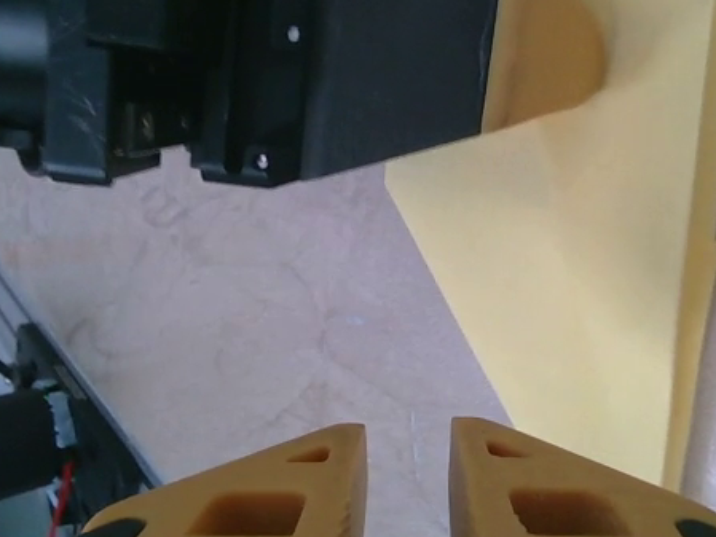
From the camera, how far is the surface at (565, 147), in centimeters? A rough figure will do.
About 15cm.

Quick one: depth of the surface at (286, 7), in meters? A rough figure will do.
About 0.11m.

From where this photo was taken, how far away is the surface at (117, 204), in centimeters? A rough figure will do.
About 36cm.

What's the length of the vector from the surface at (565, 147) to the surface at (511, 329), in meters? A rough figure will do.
About 0.05m.

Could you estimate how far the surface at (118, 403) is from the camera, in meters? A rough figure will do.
About 0.38m.

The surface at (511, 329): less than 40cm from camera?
Yep.

